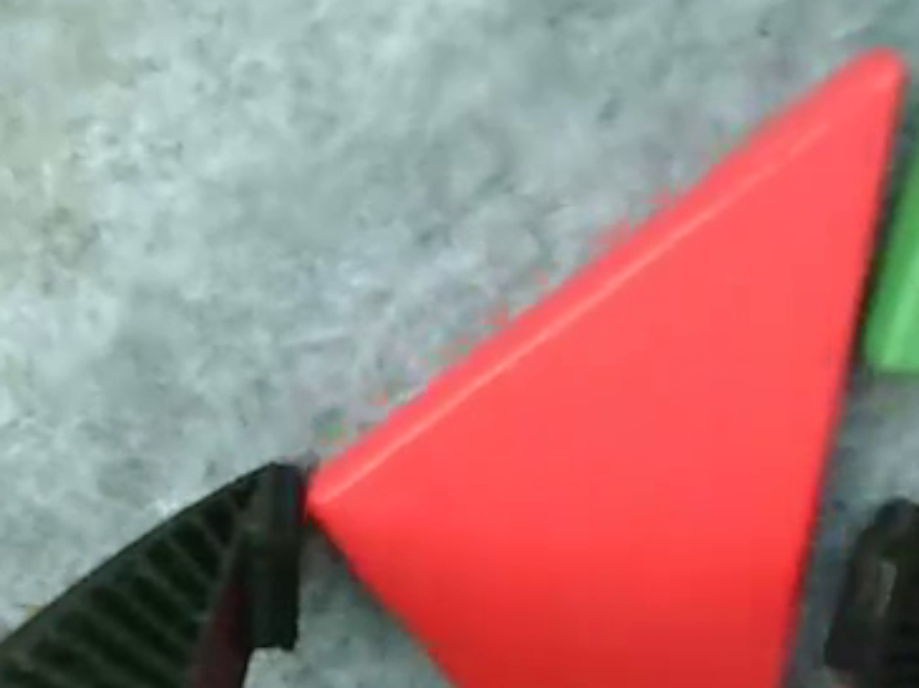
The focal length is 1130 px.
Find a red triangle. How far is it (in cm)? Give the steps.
Position in the image: (580, 517)
Endpoints: (413, 400), (818, 480)
Apparent size = √((818 − 413)² + (480 − 400)²) = 413 px
Real size ≈ 3.6 cm
Distance = focal length × real size ÷ apparent size = 1130 × 3.6 ÷ 413 = 9.8 cm
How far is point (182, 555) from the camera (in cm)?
10.4
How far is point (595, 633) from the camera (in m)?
0.106
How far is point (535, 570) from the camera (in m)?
0.104
